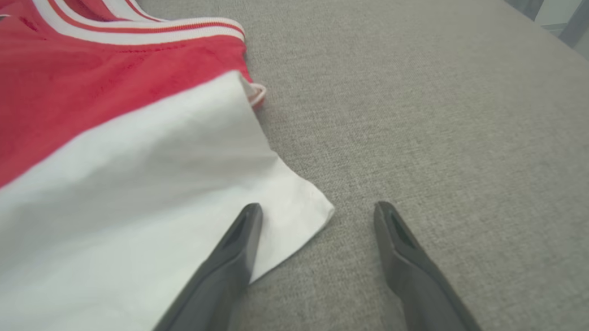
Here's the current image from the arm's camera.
> As seen in the photo, which lies farther from the camera: the spot at pixel column 278, row 48 or the spot at pixel column 137, row 274?
the spot at pixel column 278, row 48
> What's the z-distance of the spot at pixel column 563, row 35 from the camera?
60.2 cm
> Now determine: the spot at pixel column 99, row 17 or the spot at pixel column 274, row 168, which is farther from the camera?
the spot at pixel column 99, row 17
> depth of the spot at pixel column 59, row 65
13.7 cm
> If I'm looking through this camera, how far away is the spot at pixel column 418, row 248?
7.8 cm
> What is the direct line distance between the spot at pixel column 99, row 17 and the spot at pixel column 137, row 274?
16.3 cm
